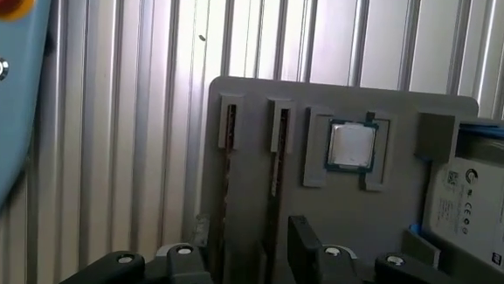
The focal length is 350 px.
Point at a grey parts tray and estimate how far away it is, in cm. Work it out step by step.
Position in the image: (268, 169)
Opposite edges: (203, 189), (422, 208)
Span in pixels = √((422 - 203)² + (208 - 189)²) = 220 px
Actual span ≈ 17.1 cm
Distance = focal length · actual span / span in pixels = 350 · 17.1 / 220 = 27.2 cm
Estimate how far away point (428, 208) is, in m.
0.26
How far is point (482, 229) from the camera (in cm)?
20.8
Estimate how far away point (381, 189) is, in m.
0.25
